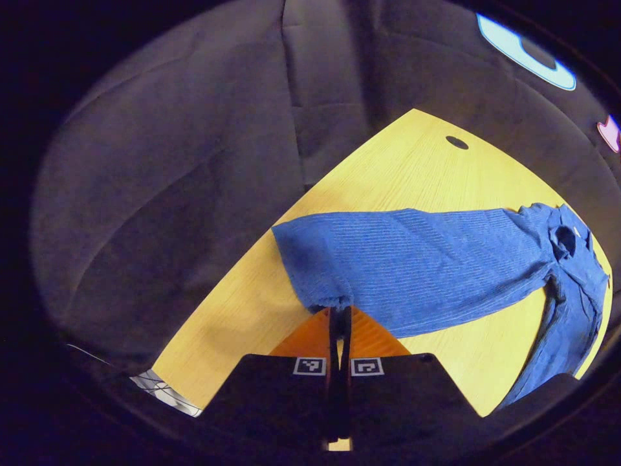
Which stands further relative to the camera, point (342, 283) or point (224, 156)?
point (224, 156)

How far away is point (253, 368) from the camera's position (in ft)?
0.22

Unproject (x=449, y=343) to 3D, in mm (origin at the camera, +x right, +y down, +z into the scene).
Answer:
(124, 117, 131)

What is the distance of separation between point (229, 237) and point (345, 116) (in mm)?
605

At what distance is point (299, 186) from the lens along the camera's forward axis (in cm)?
77.8

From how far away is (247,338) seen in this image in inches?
5.97

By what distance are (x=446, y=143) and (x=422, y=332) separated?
430 mm

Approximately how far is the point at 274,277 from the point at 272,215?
24.20 inches

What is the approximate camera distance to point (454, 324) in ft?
0.46

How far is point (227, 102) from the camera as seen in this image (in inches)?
14.91

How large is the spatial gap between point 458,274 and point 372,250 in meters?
0.10

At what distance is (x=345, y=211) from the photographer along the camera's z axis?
0.768 ft

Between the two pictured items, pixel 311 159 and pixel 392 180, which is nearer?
pixel 392 180

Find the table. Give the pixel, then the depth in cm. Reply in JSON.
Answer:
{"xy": [403, 168], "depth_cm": 28.3}

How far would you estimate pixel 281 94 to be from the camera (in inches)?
17.83

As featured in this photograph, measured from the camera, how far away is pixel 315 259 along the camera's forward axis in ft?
0.61

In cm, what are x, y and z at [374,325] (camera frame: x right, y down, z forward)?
(3.6, 6.2, 10.6)

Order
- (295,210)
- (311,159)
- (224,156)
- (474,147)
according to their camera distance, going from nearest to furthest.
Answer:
(295,210), (474,147), (224,156), (311,159)
